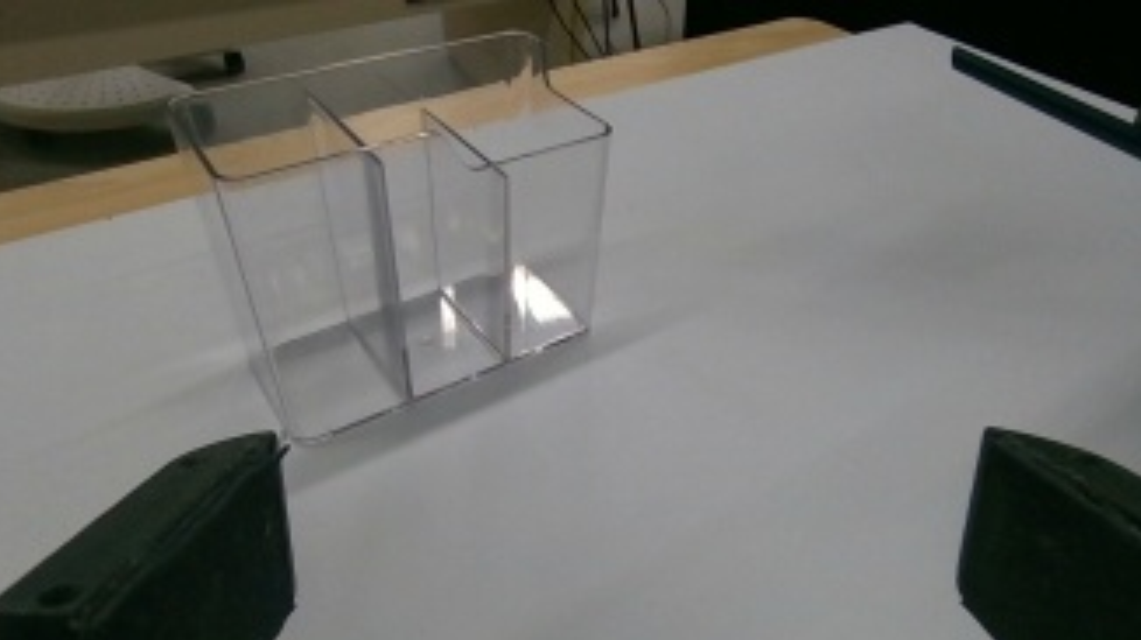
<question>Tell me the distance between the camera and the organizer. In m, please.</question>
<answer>Around 0.216 m.</answer>
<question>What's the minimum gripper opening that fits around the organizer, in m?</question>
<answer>Around 0.127 m.</answer>
